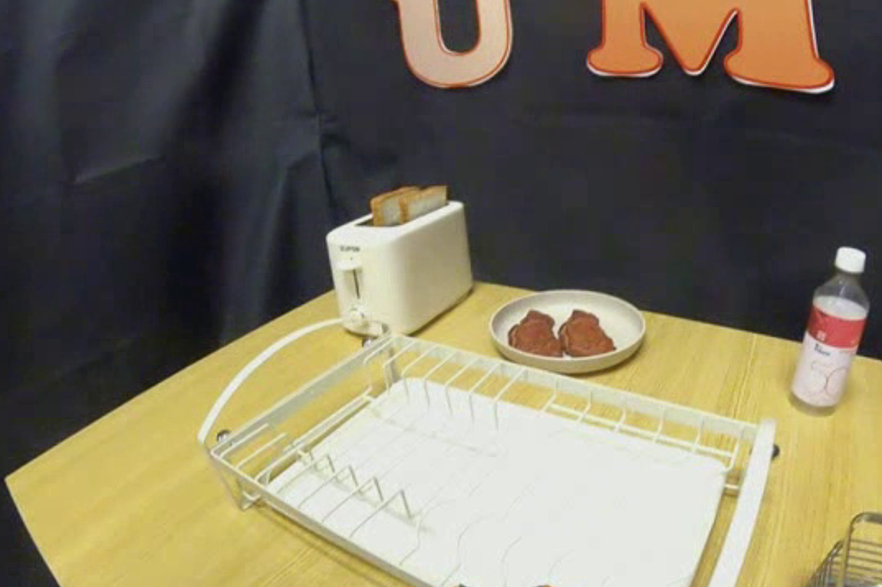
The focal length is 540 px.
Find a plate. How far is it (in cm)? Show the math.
Location: (629, 329)
Endpoints: (489, 332), (645, 332)
Size in pixels = 645 − 489 = 156 px
True size ≈ 19.3 cm
Depth = focal length × true size / size in pixels = 540 × 19.3 / 156 = 66.8 cm
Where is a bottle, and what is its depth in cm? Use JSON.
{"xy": [830, 334], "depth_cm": 44.4}
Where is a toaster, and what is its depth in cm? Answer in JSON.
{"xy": [400, 268], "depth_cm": 61.5}
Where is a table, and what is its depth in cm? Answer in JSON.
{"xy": [219, 582], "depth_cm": 33.8}
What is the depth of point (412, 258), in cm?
62.7
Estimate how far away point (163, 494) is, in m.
0.420
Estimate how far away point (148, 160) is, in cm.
76.2
